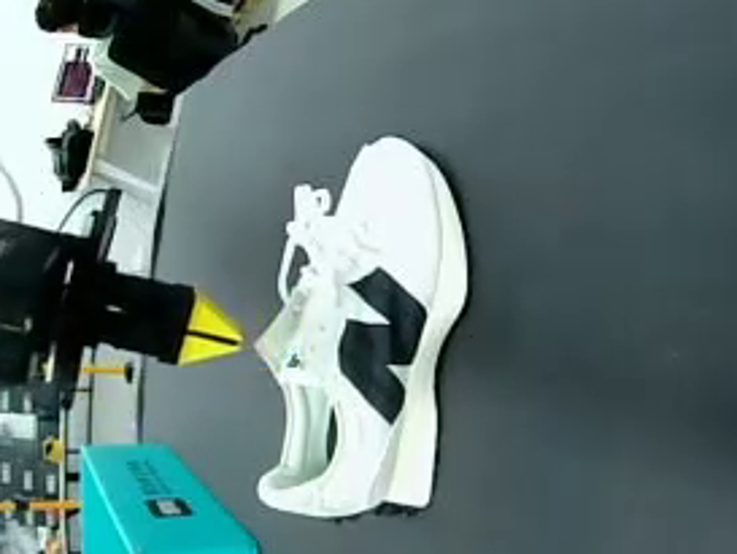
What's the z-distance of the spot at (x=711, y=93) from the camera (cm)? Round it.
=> 28 centimetres.
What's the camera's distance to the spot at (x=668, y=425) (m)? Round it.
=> 0.27 metres.
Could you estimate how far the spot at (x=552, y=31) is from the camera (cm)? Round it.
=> 38 centimetres.
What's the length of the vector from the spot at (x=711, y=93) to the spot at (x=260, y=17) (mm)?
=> 3110 millimetres.
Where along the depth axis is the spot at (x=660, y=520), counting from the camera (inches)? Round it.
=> 10 inches.
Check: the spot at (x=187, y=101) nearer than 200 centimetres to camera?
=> Yes.
